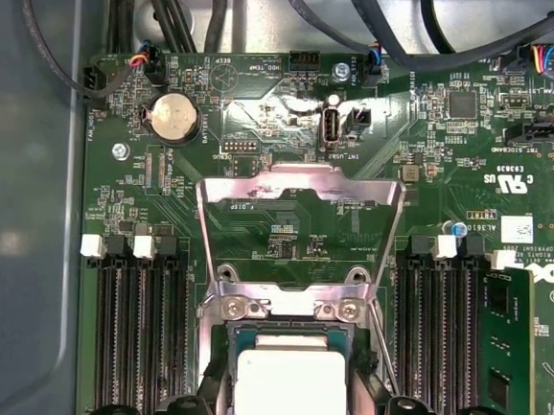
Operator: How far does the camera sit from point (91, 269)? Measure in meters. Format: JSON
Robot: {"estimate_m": 0.158}
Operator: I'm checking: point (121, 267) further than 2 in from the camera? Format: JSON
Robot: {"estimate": true}
